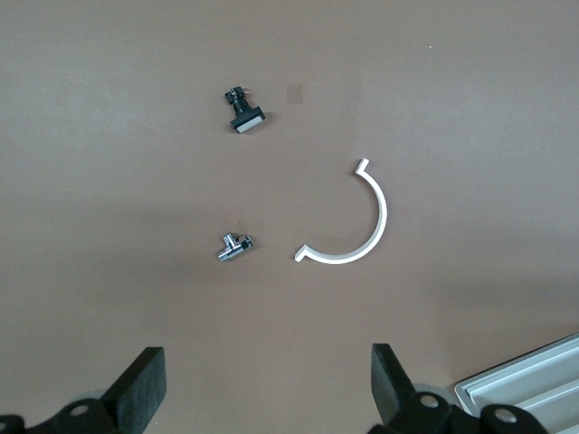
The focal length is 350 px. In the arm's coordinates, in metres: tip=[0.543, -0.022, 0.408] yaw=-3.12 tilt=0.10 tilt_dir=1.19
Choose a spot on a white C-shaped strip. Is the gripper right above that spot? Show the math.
White C-shaped strip: pixel (306, 250)
Where the gripper would land: (295, 213)
Error right in the image ≈ 0.017 m
Error up in the image ≈ -0.059 m
Image right, in the arm's axes = (cos(yaw), sin(yaw)) = (cos(-3.12), sin(-3.12)) = (-1.000, -0.022)
Image up, in the arm's axes = (-sin(yaw), cos(yaw)) = (0.022, -1.000)
Move = error right * image right + error up * image up = 0.017 * (-1.000, -0.022) + (-0.059) * (0.022, -1.000) = (-0.018, 0.059) m
Target = tip + move = (0.543, -0.022) + (-0.018, 0.059) = (0.525, 0.037) m
Distance to move = sqrt((-0.018)^2 + 0.059^2) = 0.062 m
Lined up (within 0.02 m)? 0.062 >= 0.02, so no
